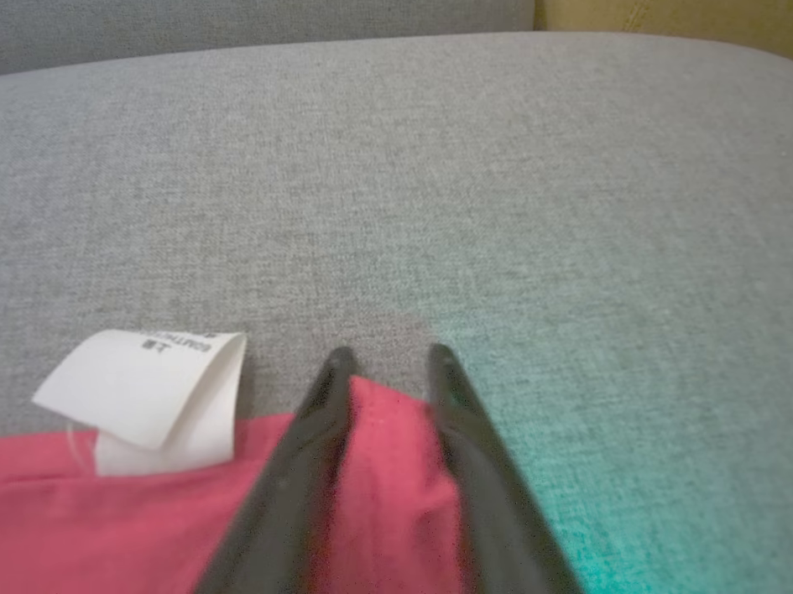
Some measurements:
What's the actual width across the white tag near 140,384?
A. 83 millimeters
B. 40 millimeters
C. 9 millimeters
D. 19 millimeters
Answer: B.
